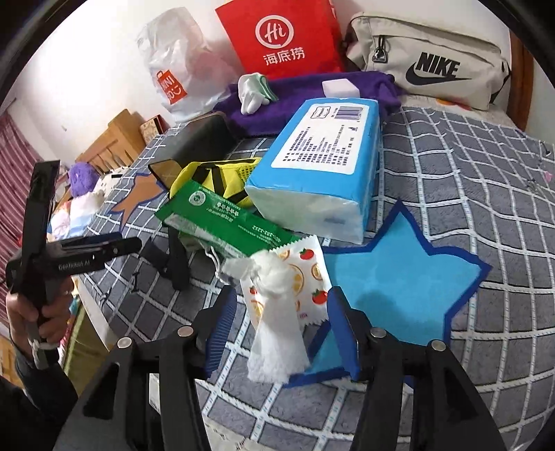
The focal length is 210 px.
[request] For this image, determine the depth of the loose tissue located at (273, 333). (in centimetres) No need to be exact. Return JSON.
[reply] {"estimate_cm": 11}
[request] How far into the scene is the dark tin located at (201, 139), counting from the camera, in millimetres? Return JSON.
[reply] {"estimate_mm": 255}
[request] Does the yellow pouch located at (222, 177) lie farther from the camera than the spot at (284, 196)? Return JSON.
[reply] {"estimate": true}
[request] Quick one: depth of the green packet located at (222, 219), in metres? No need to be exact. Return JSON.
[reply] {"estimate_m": 0.18}
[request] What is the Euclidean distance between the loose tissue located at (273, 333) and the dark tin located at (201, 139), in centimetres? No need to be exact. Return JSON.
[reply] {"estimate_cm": 26}
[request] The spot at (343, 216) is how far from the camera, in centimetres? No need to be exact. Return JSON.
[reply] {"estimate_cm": 14}
